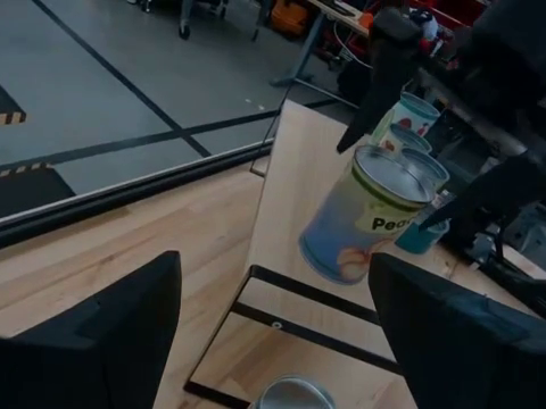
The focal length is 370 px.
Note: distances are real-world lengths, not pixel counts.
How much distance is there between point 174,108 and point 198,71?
783mm

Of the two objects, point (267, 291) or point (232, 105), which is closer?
point (267, 291)

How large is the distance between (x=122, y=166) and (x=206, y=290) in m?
1.58

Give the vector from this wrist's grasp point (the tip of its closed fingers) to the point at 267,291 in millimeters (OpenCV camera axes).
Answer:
(-7, 45, 167)

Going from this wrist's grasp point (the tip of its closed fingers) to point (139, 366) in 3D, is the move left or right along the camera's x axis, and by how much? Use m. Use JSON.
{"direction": "left", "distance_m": 0.030}

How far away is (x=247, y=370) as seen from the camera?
38.2 cm

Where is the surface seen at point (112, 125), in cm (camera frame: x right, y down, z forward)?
(-92.2, -45.2, 204.6)

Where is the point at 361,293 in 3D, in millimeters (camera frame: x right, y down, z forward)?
(74, 76, 319)

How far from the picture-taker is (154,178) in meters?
0.52

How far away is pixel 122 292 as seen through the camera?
0.241 ft

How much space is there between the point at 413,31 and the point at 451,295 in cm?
23.6

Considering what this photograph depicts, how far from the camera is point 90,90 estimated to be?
2223mm

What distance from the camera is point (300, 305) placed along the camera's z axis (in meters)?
0.28

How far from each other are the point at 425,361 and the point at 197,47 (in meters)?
3.79

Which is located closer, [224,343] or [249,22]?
[224,343]

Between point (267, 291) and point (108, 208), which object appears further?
point (108, 208)

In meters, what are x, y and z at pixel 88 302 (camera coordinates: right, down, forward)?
(-0.036, 0.019, 0.069)

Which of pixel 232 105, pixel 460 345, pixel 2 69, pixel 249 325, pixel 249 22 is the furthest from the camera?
pixel 249 22

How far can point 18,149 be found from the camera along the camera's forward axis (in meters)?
1.62

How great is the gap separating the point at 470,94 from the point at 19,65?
2.61 meters

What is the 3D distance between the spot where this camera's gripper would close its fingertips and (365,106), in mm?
204

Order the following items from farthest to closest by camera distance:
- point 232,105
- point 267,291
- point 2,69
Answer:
1. point 232,105
2. point 2,69
3. point 267,291

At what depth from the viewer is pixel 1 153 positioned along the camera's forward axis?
155.4cm

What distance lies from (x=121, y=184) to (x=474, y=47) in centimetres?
41.9

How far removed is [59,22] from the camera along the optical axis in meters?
2.73

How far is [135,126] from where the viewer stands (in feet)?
6.99

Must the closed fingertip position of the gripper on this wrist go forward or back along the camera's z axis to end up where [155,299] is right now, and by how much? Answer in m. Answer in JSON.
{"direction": "back", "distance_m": 0.030}
